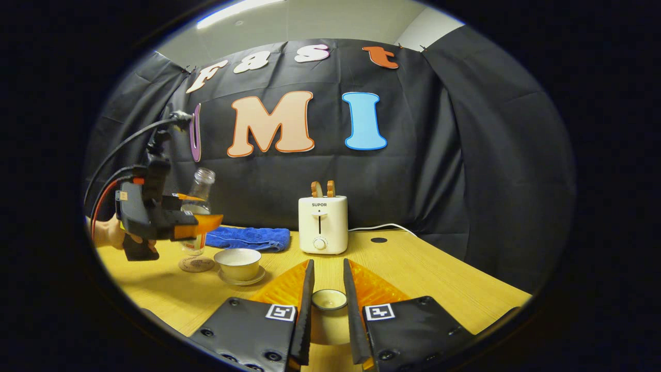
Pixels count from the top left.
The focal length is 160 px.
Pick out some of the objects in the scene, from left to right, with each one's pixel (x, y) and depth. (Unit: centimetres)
1. blue towel: [265, 239]; 45.0 cm
2. white toaster: [323, 224]; 40.9 cm

